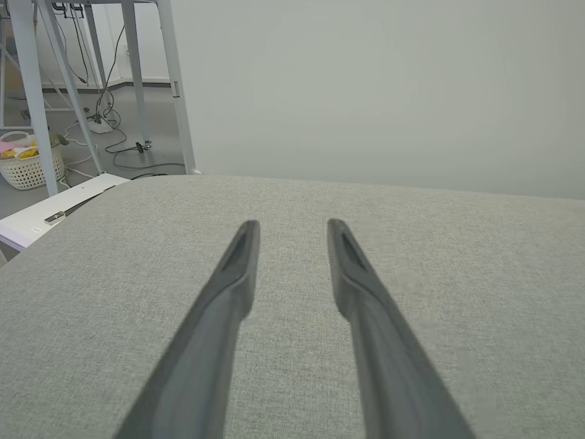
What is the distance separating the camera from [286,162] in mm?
706

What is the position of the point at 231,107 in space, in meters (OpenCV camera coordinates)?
(-0.135, -0.252, 0.652)

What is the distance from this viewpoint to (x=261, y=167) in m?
0.725

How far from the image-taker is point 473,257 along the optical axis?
11.99 inches

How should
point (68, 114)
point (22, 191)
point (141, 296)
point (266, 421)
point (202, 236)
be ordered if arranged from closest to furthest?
point (266, 421)
point (141, 296)
point (202, 236)
point (22, 191)
point (68, 114)

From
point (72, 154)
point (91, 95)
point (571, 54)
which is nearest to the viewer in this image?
point (571, 54)

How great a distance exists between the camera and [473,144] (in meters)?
0.614

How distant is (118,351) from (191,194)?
0.241m

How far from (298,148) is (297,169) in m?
0.054

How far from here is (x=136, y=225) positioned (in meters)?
0.352

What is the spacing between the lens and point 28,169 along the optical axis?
1134mm

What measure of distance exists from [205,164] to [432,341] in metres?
0.658

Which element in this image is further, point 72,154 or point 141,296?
point 72,154

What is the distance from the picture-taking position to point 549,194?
0.648m

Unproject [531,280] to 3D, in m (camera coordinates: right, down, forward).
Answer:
(0.221, 0.057, 0.279)

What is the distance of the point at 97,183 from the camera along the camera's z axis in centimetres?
85.1

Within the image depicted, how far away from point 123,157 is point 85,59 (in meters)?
1.387

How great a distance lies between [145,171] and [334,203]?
3.922 ft

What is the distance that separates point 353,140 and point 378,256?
408mm

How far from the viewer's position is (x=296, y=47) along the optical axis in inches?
22.22

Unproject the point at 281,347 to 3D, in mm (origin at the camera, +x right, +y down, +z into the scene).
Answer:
(-8, 94, 222)

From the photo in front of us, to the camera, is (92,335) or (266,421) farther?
(92,335)

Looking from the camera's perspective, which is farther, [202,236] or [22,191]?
[22,191]
